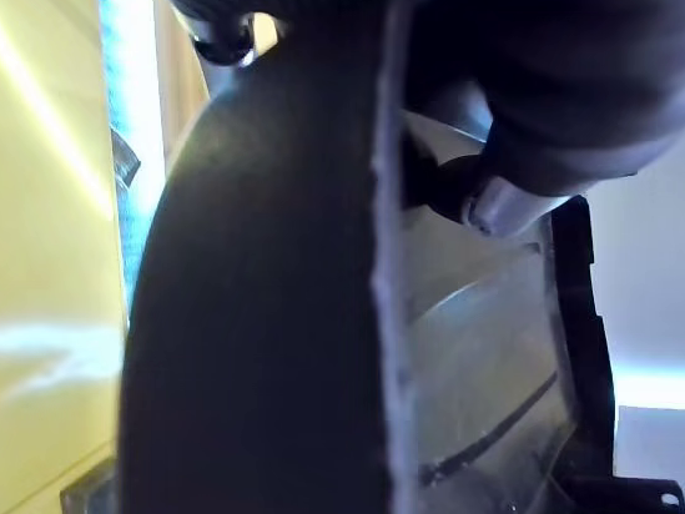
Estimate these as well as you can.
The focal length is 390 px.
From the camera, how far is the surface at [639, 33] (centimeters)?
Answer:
4 cm
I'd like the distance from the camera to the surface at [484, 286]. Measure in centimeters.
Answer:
15 cm
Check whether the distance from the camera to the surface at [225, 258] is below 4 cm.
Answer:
Nope
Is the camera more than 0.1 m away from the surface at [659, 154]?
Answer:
Nope
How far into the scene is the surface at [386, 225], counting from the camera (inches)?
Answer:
2 in
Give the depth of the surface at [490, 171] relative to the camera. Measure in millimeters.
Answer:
83 mm
